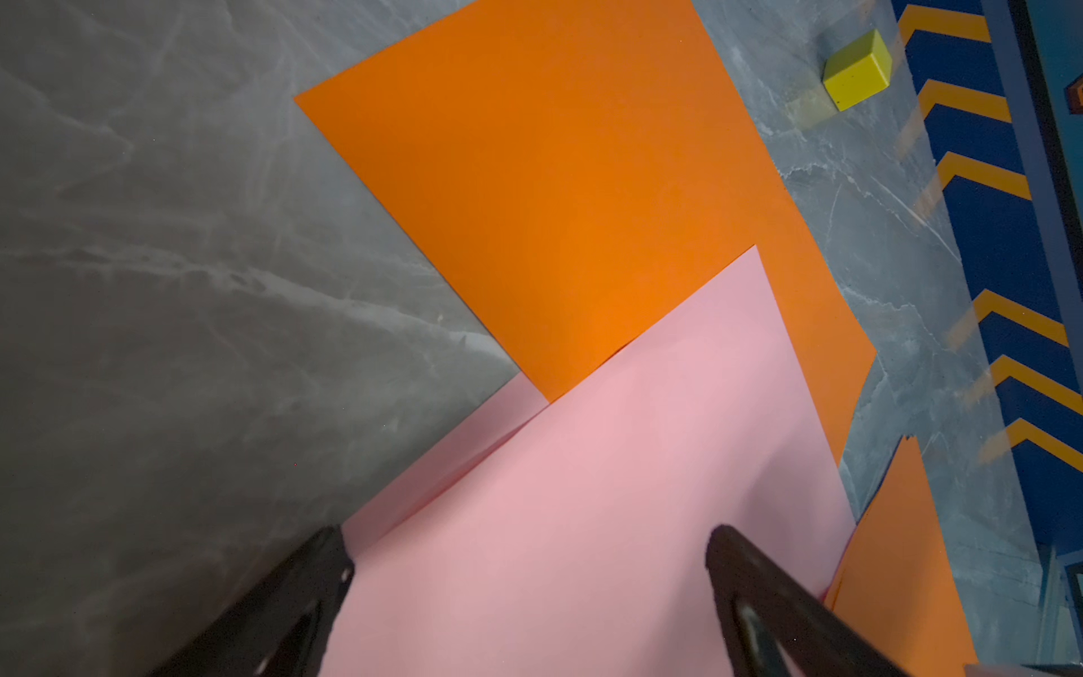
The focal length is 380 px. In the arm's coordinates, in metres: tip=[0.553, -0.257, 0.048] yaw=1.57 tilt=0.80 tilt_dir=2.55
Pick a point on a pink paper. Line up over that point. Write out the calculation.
Pink paper: pixel (516, 403)
Where the gripper would land: (486, 518)
Offset right in the picture ≈ 0.010 m
Offset up in the picture ≈ 0.034 m
Picture right, in the arm's axes = (cos(yaw), sin(yaw)) = (cos(1.57), sin(1.57)) = (0.001, 1.000)
Picture up, in the arm's axes = (-sin(yaw), cos(yaw)) = (-1.000, 0.001)
Move = offset right × picture right + offset up × picture up = 0.010 × (0.001, 1.000) + 0.034 × (-1.000, 0.001) = (-0.034, 0.010) m
New position = tip + move = (0.553, -0.257) + (-0.034, 0.010) = (0.519, -0.247) m
Distance to move = √((-0.034)² + 0.010²) = 0.035 m
Already lined up (within 0.02 m)? 0.035 ≥ 0.02, so no
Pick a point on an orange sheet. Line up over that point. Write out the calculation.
Orange sheet: pixel (547, 132)
Where the gripper would land: (486, 518)
Offset right in the picture ≈ 0.021 m
Offset up in the picture ≈ 0.130 m
Picture right, in the arm's axes = (cos(yaw), sin(yaw)) = (cos(1.57), sin(1.57)) = (0.001, 1.000)
Picture up, in the arm's axes = (-sin(yaw), cos(yaw)) = (-1.000, 0.001)
Move = offset right × picture right + offset up × picture up = 0.021 × (0.001, 1.000) + 0.130 × (-1.000, 0.001) = (-0.130, 0.021) m
New position = tip + move = (0.553, -0.257) + (-0.130, 0.021) = (0.423, -0.236) m
Distance to move = √((-0.130)² + 0.021²) = 0.132 m
Already lined up (within 0.02 m)? 0.132 ≥ 0.02, so no
